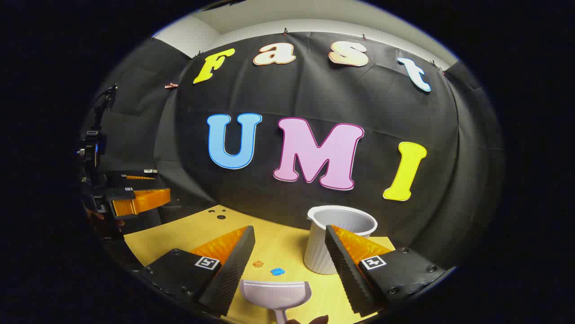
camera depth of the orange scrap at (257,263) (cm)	35.4
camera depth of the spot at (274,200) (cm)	68.4
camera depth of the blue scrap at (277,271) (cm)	32.3
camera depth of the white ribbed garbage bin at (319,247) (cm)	31.9
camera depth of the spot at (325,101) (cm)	51.9
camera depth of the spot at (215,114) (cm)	67.0
